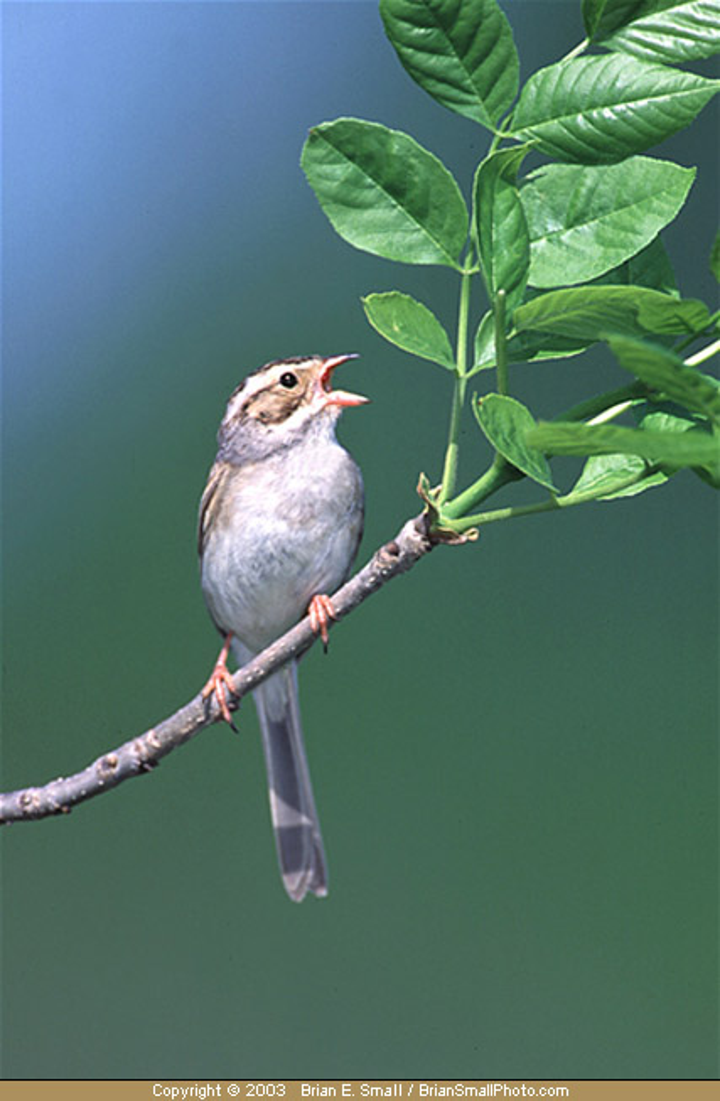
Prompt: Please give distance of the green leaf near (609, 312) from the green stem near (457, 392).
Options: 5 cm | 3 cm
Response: 5 cm

